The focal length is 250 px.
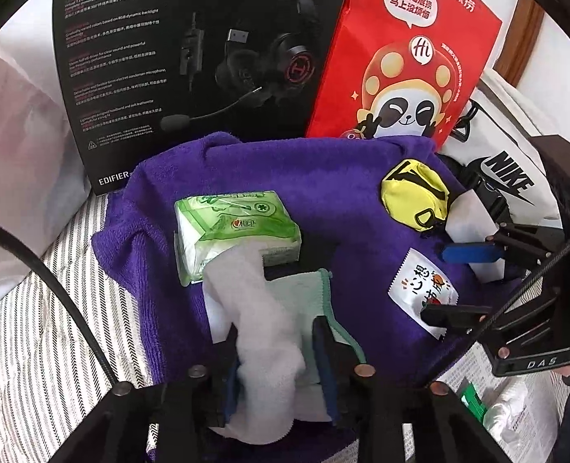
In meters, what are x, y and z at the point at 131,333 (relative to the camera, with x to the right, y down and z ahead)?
(-0.097, 0.061, 0.128)

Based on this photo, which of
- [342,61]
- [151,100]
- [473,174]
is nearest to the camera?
[151,100]

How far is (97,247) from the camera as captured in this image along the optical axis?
0.369ft

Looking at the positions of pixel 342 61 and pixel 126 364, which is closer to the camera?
pixel 126 364

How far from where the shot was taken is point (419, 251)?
207mm

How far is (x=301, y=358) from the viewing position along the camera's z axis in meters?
0.09

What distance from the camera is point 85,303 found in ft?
0.43

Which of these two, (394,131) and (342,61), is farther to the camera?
(394,131)

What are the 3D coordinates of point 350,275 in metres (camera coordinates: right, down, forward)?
(0.048, 0.032, 0.178)

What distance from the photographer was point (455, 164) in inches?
12.51

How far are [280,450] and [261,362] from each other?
0.156ft

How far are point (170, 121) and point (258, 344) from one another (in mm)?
173

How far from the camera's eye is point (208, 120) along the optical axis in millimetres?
186

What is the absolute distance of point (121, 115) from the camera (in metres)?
0.14

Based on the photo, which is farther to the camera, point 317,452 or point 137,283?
point 137,283

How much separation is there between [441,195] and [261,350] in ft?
0.84

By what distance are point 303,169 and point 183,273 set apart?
0.460ft

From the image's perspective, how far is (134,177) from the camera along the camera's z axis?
15.4 cm

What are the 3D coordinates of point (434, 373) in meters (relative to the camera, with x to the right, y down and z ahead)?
(0.108, 0.097, 0.135)

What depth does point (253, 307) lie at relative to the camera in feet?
0.33

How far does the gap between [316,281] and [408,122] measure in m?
0.23

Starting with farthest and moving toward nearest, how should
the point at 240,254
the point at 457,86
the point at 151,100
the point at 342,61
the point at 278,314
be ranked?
the point at 457,86
the point at 342,61
the point at 151,100
the point at 240,254
the point at 278,314

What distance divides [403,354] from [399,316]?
0.094ft
